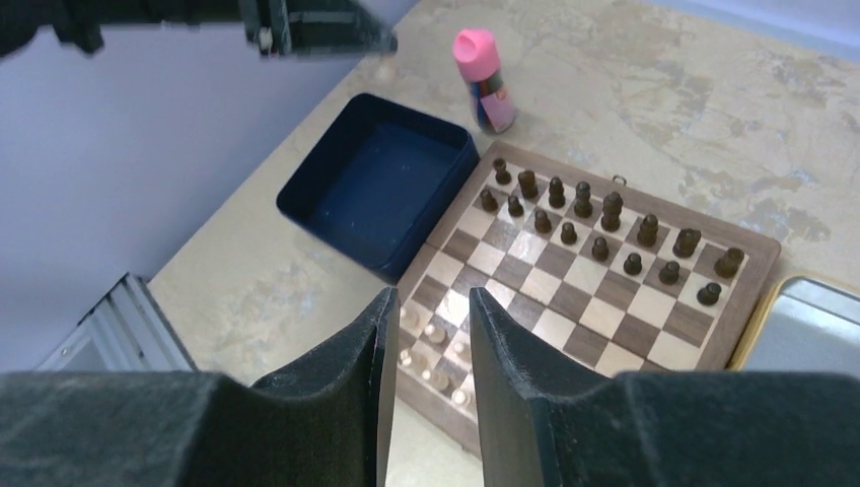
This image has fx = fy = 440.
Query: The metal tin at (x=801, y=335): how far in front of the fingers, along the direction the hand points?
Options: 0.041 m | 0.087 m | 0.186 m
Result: 0.087 m
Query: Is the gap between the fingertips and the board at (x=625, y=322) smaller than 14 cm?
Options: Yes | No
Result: No
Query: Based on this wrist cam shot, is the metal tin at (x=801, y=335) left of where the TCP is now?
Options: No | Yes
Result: No
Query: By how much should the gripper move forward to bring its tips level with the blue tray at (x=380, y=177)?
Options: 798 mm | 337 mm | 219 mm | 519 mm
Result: 337 mm
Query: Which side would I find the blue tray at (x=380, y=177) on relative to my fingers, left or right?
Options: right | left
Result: left
